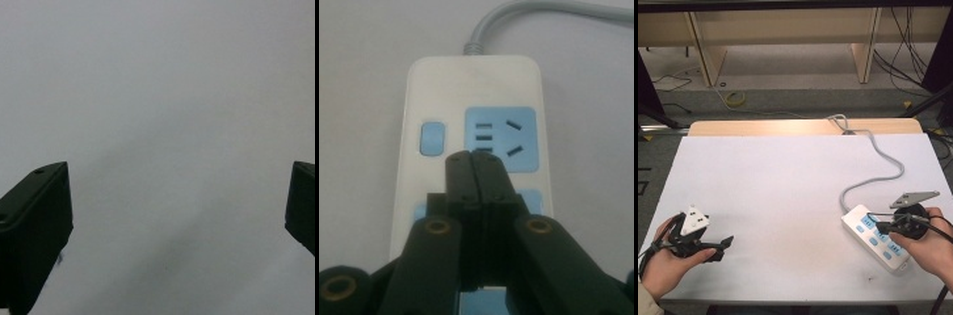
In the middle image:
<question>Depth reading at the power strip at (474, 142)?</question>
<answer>I'd estimate 147 millimetres.</answer>
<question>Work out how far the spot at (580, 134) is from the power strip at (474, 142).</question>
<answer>It's about 71 millimetres.</answer>
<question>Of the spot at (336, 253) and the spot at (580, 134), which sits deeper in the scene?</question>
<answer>The spot at (580, 134), I'd say.</answer>
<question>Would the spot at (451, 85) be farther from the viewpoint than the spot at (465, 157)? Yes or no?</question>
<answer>Yes</answer>
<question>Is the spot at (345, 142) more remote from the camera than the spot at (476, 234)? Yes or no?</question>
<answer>Yes</answer>
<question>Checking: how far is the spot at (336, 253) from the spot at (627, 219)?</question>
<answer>roughly 152 millimetres</answer>
